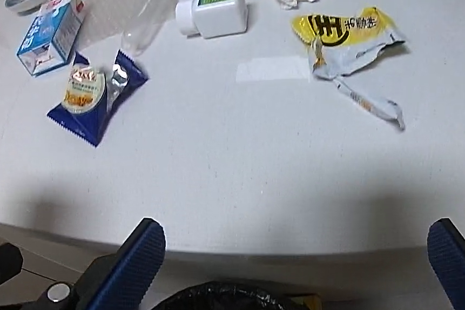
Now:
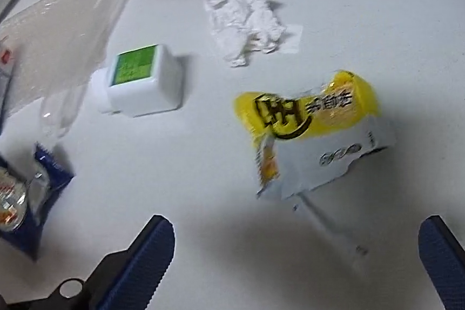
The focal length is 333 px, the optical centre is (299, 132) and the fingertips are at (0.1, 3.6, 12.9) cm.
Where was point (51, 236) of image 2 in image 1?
[119, 124]
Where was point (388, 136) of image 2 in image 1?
[404, 37]
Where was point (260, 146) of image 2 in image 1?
[312, 47]
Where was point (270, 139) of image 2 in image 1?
[319, 43]
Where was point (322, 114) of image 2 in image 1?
[356, 31]
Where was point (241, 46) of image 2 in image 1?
out of view
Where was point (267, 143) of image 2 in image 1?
[317, 45]
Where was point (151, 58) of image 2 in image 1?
out of view
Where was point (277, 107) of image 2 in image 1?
[324, 22]
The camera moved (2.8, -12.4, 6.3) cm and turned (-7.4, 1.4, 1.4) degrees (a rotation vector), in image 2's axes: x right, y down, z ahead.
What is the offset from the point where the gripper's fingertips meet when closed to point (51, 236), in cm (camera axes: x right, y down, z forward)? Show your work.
Match in image 1: (119, 124)
Lens distortion: too large to triangulate
Depth ≈ 20.6 cm
Right of the camera ≈ -20.2 cm
Down from the camera ≈ 8.5 cm
Offset = (right, down, depth) − fingertips = (-20.2, 8.5, 20.6) − (0.1, 3.6, 12.9) = (-20.3, 4.9, 7.7) cm
Between the fingers? no
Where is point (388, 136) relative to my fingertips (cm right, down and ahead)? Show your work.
Match in image 1: (404, 37)
Lens distortion: small
With the camera's turn undone = (404, 37) rotated by (7.4, -1.4, -1.4) degrees = (397, -13)
Parallax in y = -13 − 136 = -149 px
Pixels from centre = -13 − 132 = -145 px
Depth = (focal length × move down − pixels from centre × move ahead) / parallax = (333 × (-12.4) − (-145) × 6.3) / (-149) = (-4129.2 − (-913.5)) / (-149) = -3215.7 / (-149) = 21.6 cm
Right of the camera = (x − centre x) × depth / focal length = (388 − 299) × 21.6 / 333 = 5.8 cm
Down from the camera = (y − centre y) × depth / focal length = (136 − 132) × 21.6 / 333 = 0.3 cm
Offset = (right, down, depth) − fingertips = (5.8, 0.3, 21.6) − (0.1, 3.6, 12.9) = (5.7, -3.3, 8.7) cm
Between the fingers? no
